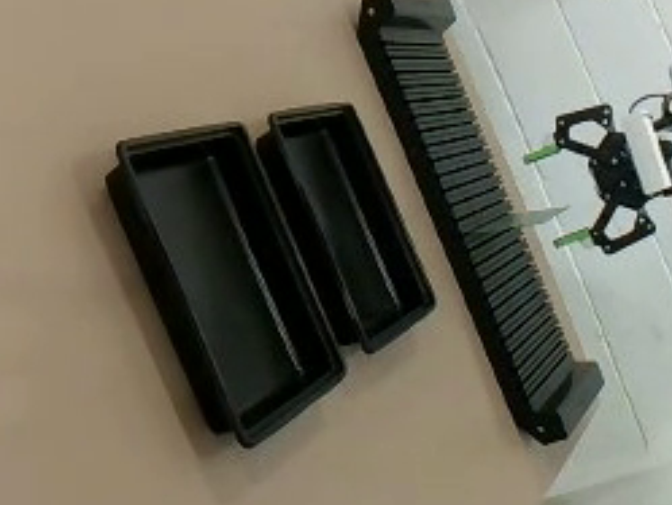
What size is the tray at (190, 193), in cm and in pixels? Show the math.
Actual span ~ 18.9 cm
Opposite edges: (167, 137), (288, 420)
Apparent span = sqrt((288 - 167)**2 + (420 - 137)**2) = 308 px
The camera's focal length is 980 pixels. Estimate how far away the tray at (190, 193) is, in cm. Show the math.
Distance from the camera = focal length * actual span / apparent span = 980 * 18.9 / 308 = 60.1 cm
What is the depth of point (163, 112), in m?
0.63
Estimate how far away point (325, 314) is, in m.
0.66
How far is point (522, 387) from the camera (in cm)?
94.6
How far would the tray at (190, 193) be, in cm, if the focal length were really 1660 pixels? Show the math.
Distance from the camera = focal length * actual span / apparent span = 1660 * 18.9 / 308 = 101.9 cm
